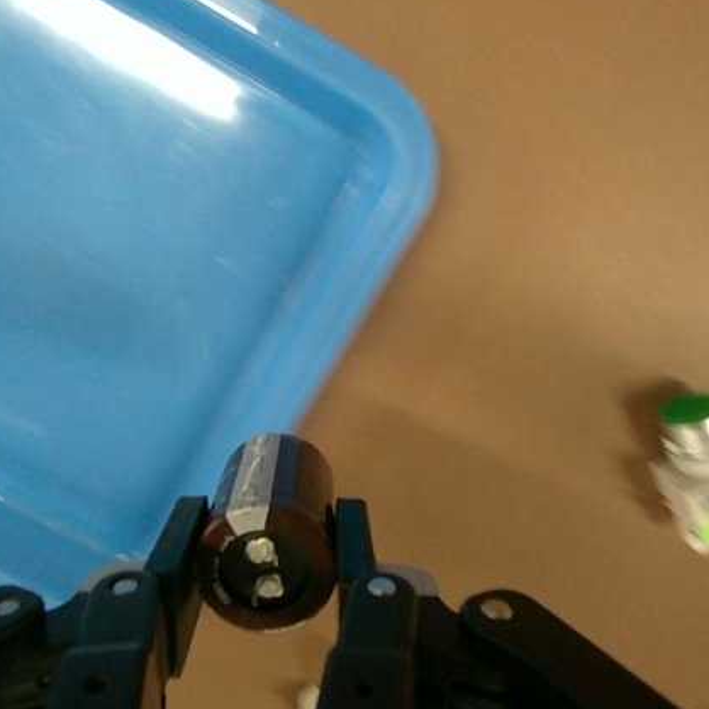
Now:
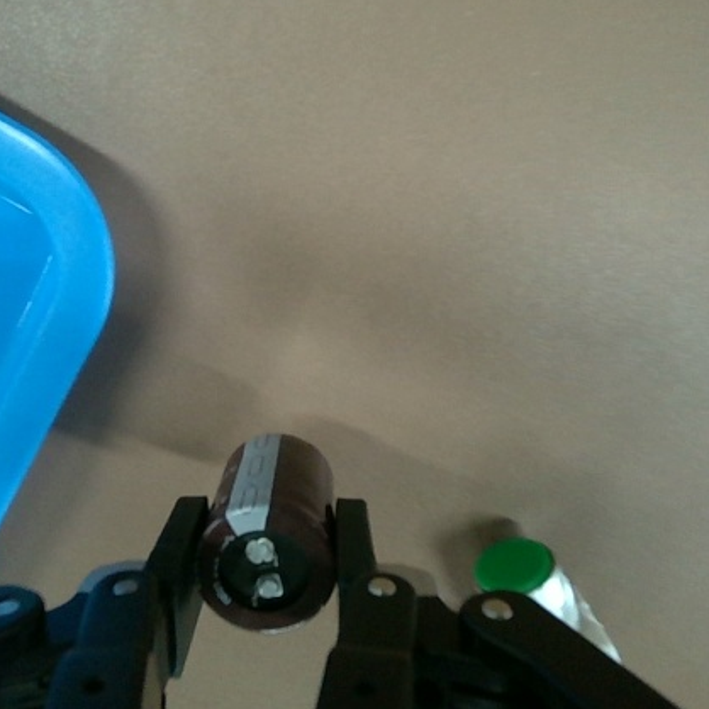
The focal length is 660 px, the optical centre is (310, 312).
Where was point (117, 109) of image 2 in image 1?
[408, 77]
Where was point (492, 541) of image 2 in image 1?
[666, 399]
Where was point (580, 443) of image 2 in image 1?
out of view
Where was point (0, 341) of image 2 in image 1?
[315, 245]
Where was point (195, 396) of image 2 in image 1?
[451, 285]
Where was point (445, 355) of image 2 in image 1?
[633, 252]
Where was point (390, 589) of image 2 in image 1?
on the gripper
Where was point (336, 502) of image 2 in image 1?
on the gripper
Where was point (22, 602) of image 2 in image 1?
on the gripper
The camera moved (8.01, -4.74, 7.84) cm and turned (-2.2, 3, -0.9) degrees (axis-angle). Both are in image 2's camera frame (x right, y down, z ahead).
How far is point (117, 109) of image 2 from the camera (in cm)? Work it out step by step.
Match in image 1: (408, 77)
Lens distortion: small
Corrected for the turn = (408, 77) rotated by (2.2, -3, 0.9) degrees = (378, 51)
Parallax in x = 378 − 117 = 261 px
Pixels from centre = 378 − 310 = 68 px
Depth = (focal length × move right − pixels from centre × move ahead) ÷ parallax = (660 × 8.01 − 68 × 7.84) ÷ 261 = (5286.6 − 533.12) ÷ 261 = 4753.48 ÷ 261 = 18.2 cm
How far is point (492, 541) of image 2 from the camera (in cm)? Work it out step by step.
Match in image 1: (666, 399)
Lens distortion: small
Corrected for the turn = (666, 399) rotated by (2.2, -3, 0.9) degrees = (620, 377)
Parallax in y = 377 − 541 = -164 px
Pixels from centre = 377 − 312 = 65 px
Depth = (focal length × move down − pixels from centre × move ahead) ÷ parallax = (660 × (-4.74) − 65 × 7.84) ÷ (-164) = (-3128.4 − 509.6) ÷ (-164) = -3638 ÷ (-164) = 22.2 cm
